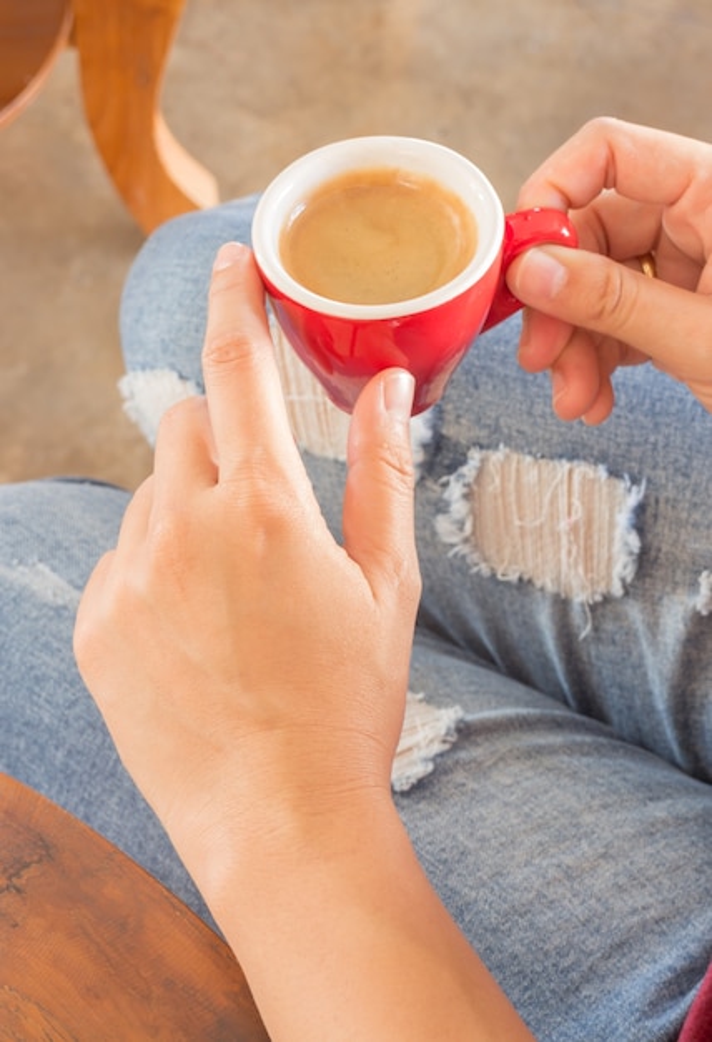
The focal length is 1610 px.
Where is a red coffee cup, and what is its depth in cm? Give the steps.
Position in the image: (410, 320)
Edge pixels: (276, 313), (566, 217)
Span in the image = √((566 - 276)² + (313 - 217)²) = 305 px
Real span ≈ 8.0 cm
Depth = focal length · real span / span in the image = 1610 · 8.0 / 305 = 42.2 cm
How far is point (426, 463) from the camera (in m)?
0.517
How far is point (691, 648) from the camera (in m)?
0.483
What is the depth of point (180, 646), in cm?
39.1
